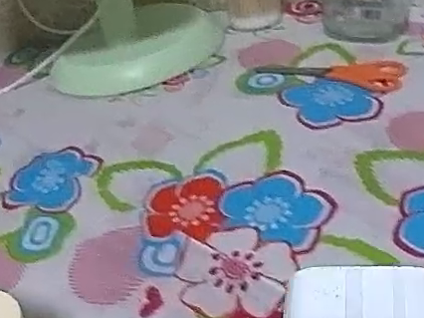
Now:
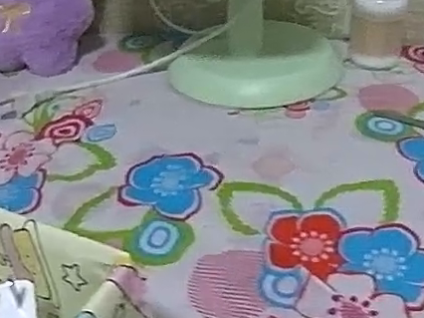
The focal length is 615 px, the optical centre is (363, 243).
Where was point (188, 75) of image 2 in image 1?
[68, 74]
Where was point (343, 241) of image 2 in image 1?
[224, 199]
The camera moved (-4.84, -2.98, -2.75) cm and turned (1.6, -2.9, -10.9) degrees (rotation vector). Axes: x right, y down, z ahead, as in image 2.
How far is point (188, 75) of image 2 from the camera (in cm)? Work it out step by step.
In image 1: (68, 74)
Lens distortion: too large to triangulate
Depth ~ 54.5 cm
